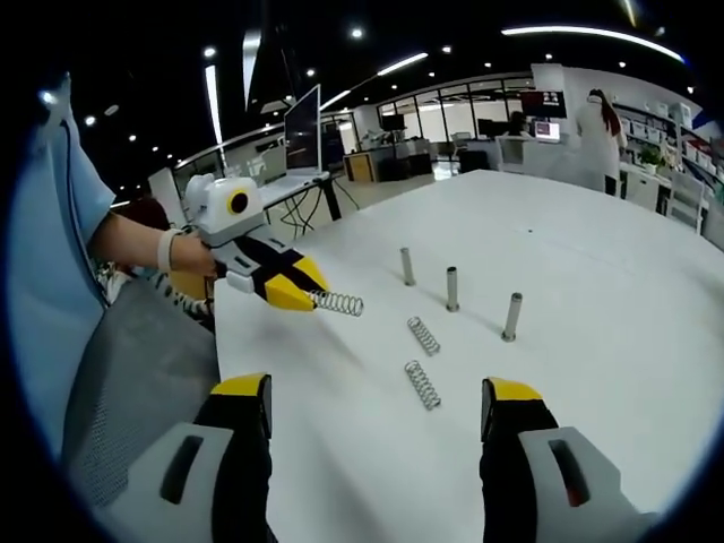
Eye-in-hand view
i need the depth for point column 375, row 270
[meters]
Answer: 0.401
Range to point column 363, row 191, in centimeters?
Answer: 427.8
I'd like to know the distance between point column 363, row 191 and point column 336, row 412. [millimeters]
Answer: 4427
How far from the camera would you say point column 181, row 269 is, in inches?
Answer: 9.5
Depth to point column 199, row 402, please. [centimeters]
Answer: 21.3
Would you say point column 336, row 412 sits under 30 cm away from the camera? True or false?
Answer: true
